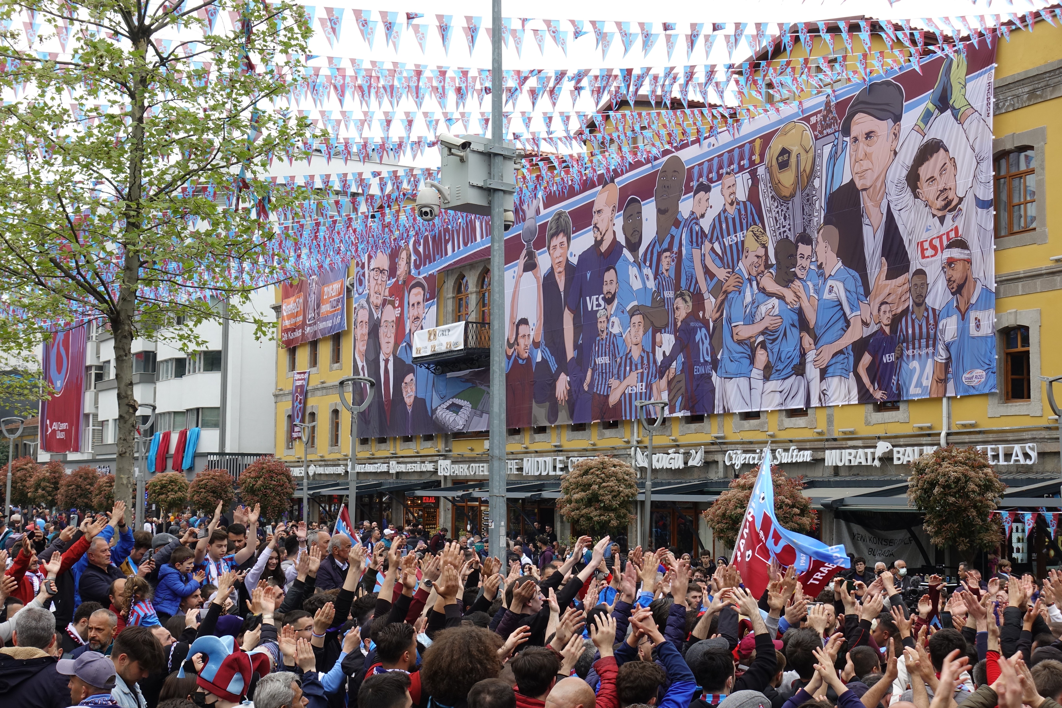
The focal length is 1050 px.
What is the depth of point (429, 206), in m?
11.195
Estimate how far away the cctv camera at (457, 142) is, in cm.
1099.2
